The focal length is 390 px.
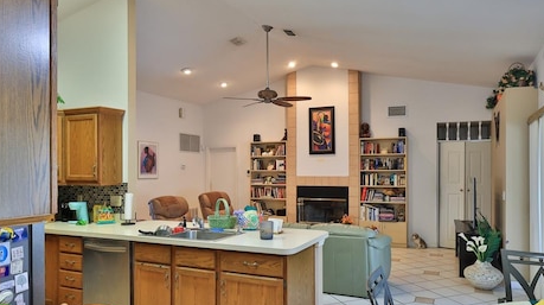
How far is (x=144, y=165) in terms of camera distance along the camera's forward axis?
24.9 ft

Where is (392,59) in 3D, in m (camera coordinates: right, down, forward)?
(1.93, -1.47, 6.16)

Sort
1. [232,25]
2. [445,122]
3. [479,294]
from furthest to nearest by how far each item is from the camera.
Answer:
[445,122] > [232,25] > [479,294]

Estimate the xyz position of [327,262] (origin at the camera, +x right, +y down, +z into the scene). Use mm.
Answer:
(642, 1263, 4363)

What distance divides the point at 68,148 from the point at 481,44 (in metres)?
4.87

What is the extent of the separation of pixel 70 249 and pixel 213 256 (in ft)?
5.21

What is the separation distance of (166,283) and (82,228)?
3.79 ft

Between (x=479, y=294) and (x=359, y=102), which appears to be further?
(x=359, y=102)

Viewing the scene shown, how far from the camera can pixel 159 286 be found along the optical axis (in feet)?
10.4

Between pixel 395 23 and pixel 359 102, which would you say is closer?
pixel 395 23

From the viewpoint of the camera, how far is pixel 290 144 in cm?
807

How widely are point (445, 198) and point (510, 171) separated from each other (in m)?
2.86

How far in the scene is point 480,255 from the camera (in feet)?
14.3

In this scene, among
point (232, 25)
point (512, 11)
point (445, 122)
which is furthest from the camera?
point (445, 122)

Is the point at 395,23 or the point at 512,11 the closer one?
the point at 512,11

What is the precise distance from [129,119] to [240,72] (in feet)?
11.7

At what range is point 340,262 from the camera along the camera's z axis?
4.28m

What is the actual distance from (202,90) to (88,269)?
17.6ft

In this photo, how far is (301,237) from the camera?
3.09 m

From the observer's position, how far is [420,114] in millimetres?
7334

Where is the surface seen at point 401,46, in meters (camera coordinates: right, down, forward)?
(1.77, -1.43, 5.27)

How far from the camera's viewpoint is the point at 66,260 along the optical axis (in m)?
3.67

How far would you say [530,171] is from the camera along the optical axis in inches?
162
